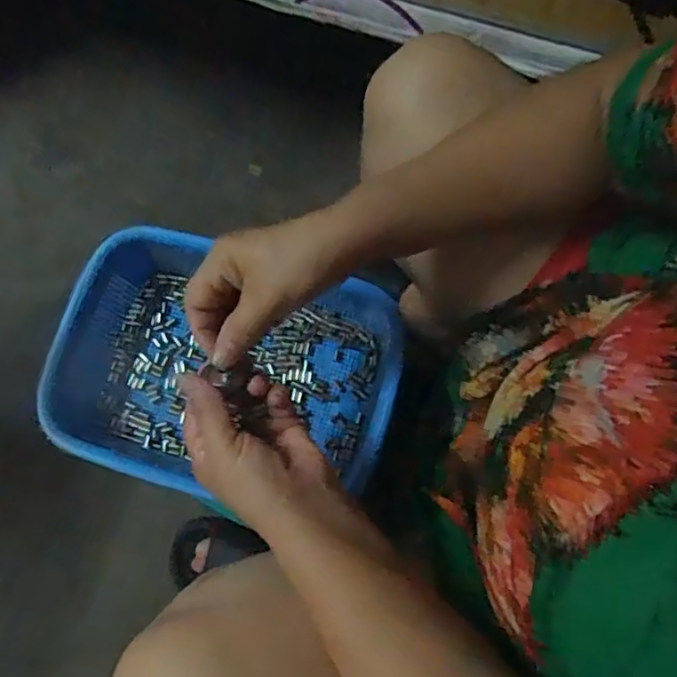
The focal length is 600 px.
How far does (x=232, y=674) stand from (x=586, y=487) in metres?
0.230

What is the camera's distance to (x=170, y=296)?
58.2 cm

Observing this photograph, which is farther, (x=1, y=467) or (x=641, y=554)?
(x=1, y=467)

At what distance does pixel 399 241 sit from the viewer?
0.395 metres

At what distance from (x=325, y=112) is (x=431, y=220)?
63.3 cm

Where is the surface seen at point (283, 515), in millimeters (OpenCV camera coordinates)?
(-33, 106, 356)

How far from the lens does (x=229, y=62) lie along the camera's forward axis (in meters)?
0.911

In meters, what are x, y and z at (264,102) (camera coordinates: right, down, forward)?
(-0.118, -0.375, 0.946)

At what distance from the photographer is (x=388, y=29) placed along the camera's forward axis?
21.57 inches

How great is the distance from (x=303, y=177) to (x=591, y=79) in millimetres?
656

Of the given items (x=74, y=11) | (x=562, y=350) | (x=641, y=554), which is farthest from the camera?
(x=74, y=11)

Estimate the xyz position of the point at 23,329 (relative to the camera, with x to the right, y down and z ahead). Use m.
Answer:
(-0.500, -0.015, 0.946)

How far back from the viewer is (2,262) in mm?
936

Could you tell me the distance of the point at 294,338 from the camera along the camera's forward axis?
22.54 inches

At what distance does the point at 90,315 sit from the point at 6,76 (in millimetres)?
565

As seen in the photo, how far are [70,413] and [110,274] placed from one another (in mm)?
137

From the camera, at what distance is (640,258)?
435 millimetres

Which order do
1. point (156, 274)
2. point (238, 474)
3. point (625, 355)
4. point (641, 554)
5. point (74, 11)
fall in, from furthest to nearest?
point (74, 11)
point (156, 274)
point (238, 474)
point (625, 355)
point (641, 554)

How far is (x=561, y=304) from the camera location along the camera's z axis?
0.447 metres

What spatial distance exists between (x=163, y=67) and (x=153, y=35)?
4.7 centimetres

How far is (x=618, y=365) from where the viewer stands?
318mm

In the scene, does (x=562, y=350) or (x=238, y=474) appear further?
(x=562, y=350)

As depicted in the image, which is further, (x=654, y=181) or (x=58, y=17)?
(x=58, y=17)
